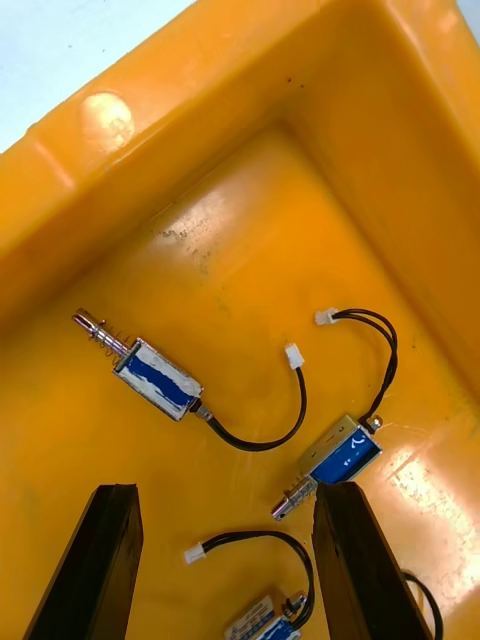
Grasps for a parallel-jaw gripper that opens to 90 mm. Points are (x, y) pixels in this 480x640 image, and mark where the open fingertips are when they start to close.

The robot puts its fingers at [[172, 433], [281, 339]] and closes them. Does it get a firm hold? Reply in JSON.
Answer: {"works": false, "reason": "slips"}

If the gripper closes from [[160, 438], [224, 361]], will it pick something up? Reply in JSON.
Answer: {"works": true}

